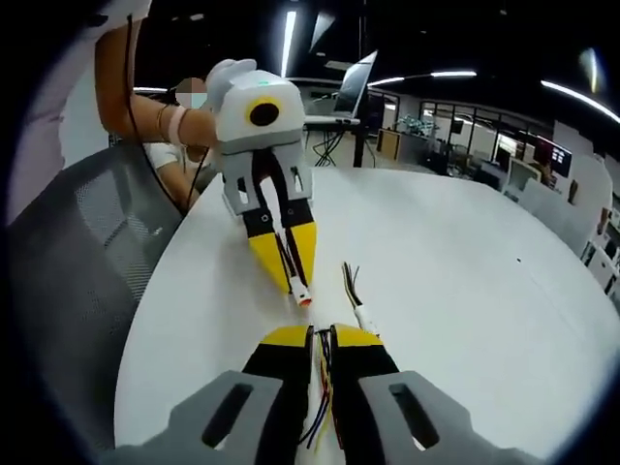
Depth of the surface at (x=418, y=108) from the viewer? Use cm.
I'd say 448.6 cm.
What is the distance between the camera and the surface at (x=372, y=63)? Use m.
Looks like 0.429 m.
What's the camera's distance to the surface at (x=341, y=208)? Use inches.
Roughly 14.2 in.
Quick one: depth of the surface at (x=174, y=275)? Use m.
The surface at (x=174, y=275) sits about 0.197 m away.
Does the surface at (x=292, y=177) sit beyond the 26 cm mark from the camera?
No
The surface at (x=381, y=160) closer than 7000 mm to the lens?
Yes
